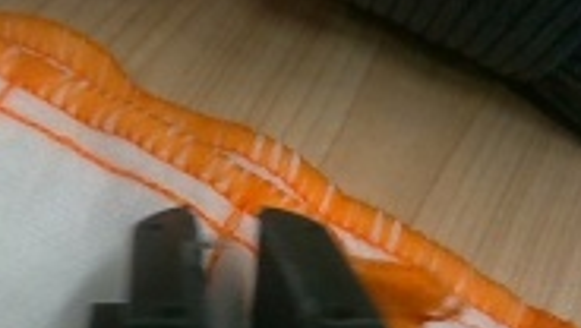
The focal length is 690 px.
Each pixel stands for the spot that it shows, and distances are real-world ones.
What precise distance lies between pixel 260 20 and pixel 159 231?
71mm

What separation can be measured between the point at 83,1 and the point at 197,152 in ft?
0.149

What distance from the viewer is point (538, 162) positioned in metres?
0.147

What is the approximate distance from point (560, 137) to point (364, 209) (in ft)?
0.156

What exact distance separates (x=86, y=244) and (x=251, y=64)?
0.187 feet

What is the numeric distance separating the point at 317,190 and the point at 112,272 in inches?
1.77

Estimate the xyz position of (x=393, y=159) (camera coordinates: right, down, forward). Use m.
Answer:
(0.019, -0.001, 0.140)

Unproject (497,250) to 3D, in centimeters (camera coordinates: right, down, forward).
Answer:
(3.7, 1.6, 13.4)

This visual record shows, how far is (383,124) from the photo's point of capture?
14.3cm

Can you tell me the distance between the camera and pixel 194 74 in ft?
0.457

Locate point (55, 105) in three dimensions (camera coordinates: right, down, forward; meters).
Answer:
(-0.043, -0.011, 0.123)

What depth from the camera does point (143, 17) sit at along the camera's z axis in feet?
0.473

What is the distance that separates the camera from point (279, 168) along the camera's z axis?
129mm

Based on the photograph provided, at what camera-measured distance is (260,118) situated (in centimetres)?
13.7

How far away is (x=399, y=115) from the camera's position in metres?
0.145

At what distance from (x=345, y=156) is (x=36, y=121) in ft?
0.194

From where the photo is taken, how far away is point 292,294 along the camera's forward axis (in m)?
0.080

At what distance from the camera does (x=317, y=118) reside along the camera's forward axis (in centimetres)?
14.0
